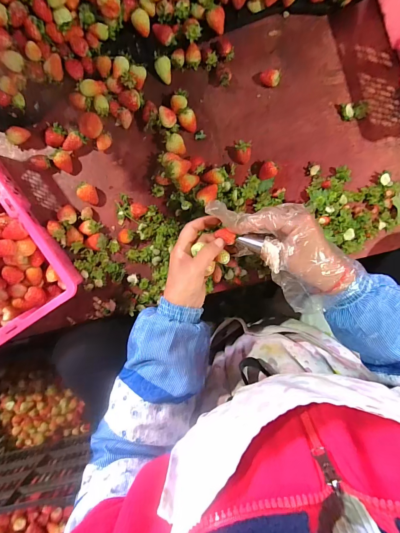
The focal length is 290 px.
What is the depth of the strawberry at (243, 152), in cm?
44.5
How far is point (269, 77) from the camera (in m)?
0.429
